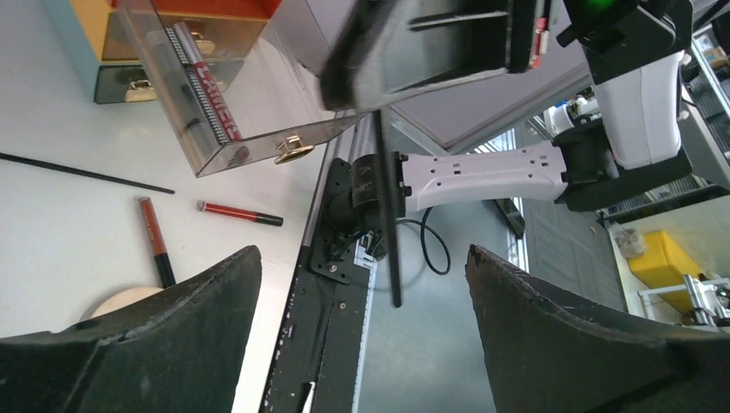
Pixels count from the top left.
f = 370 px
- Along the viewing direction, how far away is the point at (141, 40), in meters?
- Approximately 0.300 meters
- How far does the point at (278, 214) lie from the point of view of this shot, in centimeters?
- Approximately 50.9 centimeters
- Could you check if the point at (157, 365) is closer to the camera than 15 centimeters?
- Yes
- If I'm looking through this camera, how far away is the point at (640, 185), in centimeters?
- Approximately 39.4 centimeters
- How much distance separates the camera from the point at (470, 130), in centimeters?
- Approximately 79.3 centimeters
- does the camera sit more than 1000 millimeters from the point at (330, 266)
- No
